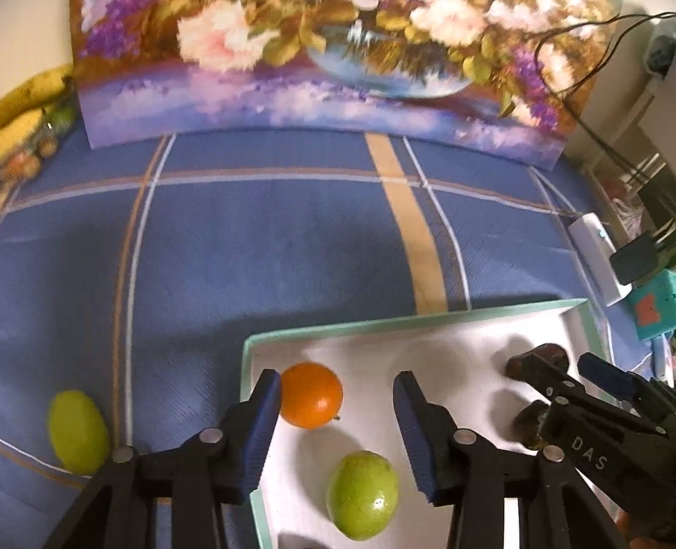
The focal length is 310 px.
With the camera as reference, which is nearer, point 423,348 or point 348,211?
point 423,348

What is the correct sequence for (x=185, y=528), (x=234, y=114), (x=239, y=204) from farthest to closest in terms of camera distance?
(x=234, y=114), (x=239, y=204), (x=185, y=528)

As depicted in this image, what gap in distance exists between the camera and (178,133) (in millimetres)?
246

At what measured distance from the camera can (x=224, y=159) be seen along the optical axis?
23.6cm

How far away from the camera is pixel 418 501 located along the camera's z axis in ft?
0.472

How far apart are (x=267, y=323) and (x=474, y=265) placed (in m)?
0.162

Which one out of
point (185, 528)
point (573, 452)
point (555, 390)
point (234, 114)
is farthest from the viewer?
point (234, 114)

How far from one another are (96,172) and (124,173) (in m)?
0.037

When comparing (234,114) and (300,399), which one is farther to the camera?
(234,114)

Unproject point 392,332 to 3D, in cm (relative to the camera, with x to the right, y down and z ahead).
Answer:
(3.3, 3.5, 18.0)

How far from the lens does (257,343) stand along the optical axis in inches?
5.91

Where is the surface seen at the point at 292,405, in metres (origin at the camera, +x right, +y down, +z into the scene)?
(-0.022, 0.064, 0.139)

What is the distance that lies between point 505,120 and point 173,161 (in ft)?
1.152

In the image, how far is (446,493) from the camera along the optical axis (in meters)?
0.060

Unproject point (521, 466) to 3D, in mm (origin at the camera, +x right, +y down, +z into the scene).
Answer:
(52, 52, 62)

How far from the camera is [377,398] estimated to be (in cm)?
17.1

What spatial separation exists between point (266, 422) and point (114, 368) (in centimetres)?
12.5

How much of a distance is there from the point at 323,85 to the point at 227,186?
13.0 centimetres

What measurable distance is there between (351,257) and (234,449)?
0.508 feet

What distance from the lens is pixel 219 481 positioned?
0.060 m

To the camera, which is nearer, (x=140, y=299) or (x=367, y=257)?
(x=140, y=299)

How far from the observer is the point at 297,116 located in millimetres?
264

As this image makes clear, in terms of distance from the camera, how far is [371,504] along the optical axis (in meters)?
0.114
